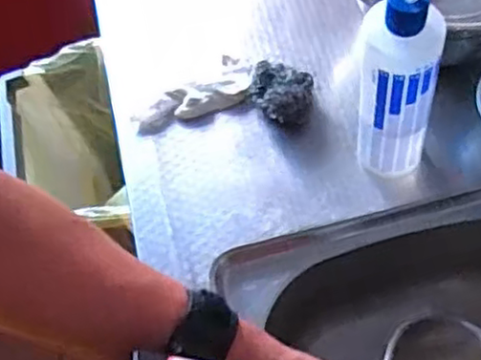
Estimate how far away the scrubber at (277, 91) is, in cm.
68.8
